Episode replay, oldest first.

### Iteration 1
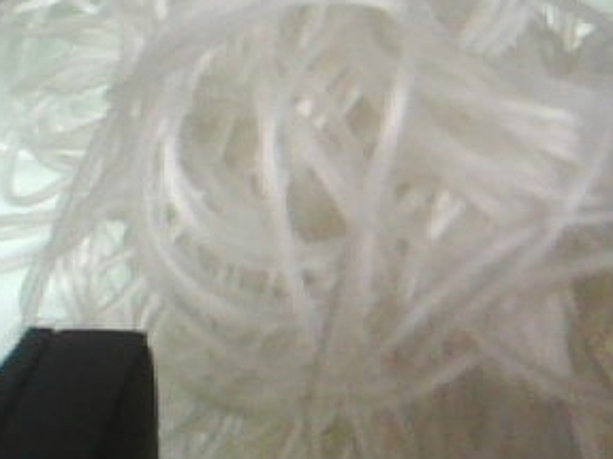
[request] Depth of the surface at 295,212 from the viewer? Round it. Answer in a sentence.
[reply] That's 13 centimeters.

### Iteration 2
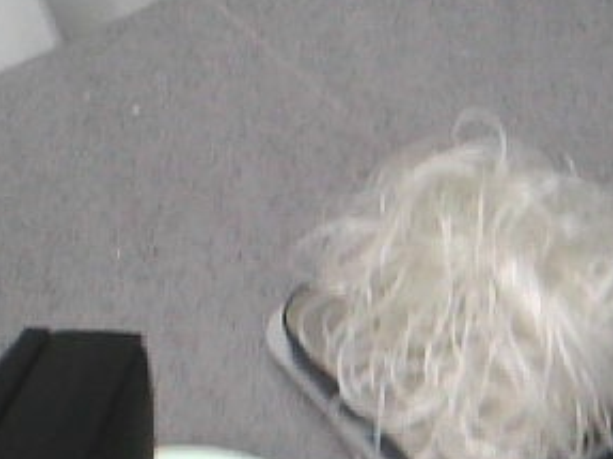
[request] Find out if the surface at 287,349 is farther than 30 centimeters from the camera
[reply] Yes.
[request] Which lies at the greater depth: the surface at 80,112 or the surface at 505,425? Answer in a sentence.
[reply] It's the surface at 80,112.
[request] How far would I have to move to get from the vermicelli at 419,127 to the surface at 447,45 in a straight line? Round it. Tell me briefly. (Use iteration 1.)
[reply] Just about 1 centimeter.
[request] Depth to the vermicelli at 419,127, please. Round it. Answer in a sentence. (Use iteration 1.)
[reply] That's 13 centimeters.

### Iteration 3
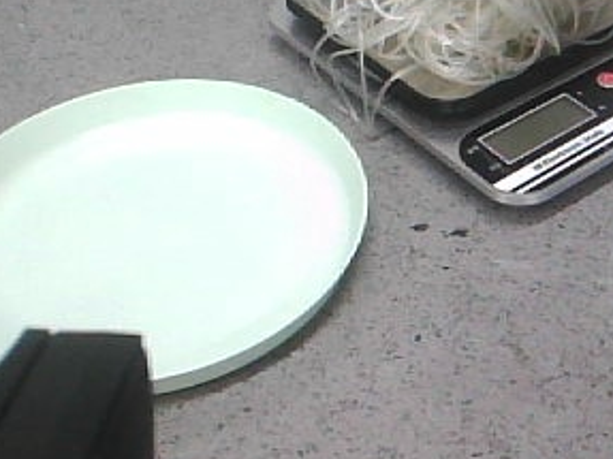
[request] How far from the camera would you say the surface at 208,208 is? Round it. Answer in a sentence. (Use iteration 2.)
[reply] The surface at 208,208 sits about 59 centimeters away.

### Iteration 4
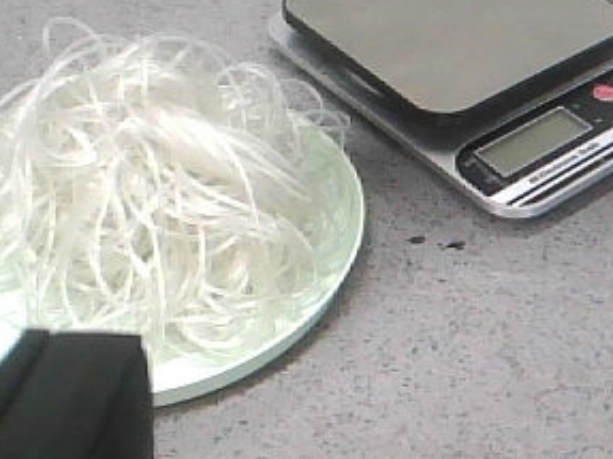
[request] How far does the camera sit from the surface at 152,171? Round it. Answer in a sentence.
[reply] I'd estimate 39 centimeters.
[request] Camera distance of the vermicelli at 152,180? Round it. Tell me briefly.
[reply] Approximately 39 centimeters.

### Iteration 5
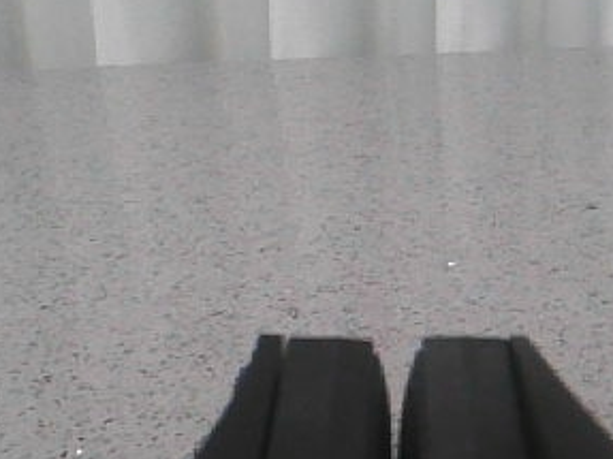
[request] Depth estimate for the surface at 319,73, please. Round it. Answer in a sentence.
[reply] The surface at 319,73 sits about 75 centimeters away.
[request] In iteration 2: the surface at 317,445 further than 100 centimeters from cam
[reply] No.
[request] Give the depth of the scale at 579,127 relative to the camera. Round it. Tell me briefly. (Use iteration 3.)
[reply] Around 46 centimeters.
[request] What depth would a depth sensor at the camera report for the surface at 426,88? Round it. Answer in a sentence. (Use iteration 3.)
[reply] The camera is 46 centimeters from the surface at 426,88.
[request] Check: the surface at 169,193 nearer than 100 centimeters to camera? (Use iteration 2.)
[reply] Yes.
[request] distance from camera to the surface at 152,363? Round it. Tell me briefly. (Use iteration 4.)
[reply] Estimated at 40 centimeters.
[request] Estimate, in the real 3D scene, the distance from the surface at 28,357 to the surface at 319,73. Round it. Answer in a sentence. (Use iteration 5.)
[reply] They're about 42 centimeters apart.
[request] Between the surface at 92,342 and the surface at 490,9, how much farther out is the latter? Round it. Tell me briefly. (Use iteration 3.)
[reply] About 35 centimeters further away.
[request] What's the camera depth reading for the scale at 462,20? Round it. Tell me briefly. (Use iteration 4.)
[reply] About 51 centimeters.
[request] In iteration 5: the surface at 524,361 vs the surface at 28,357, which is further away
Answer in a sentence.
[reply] The farther one is the surface at 28,357.
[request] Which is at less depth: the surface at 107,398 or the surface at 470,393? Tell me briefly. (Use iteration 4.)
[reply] The surface at 107,398, it seems.
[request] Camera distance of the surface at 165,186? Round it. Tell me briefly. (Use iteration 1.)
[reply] Approximately 14 centimeters.
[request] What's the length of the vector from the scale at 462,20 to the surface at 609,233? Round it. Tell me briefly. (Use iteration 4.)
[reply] Roughly 14 centimeters in a straight line.
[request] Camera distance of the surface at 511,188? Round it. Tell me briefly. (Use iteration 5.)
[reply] About 49 centimeters.
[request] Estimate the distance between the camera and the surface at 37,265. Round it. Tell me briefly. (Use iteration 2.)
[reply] Maybe 57 centimeters.
